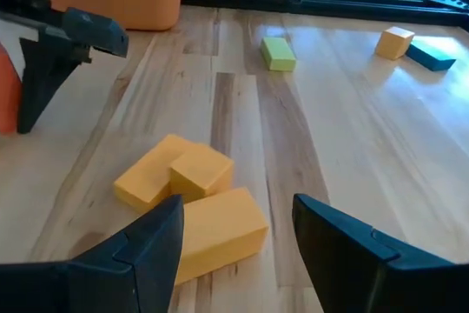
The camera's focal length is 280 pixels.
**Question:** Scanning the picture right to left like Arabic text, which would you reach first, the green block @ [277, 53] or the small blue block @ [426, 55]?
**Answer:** The small blue block.

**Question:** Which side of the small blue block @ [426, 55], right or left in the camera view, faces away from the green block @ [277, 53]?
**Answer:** Right.

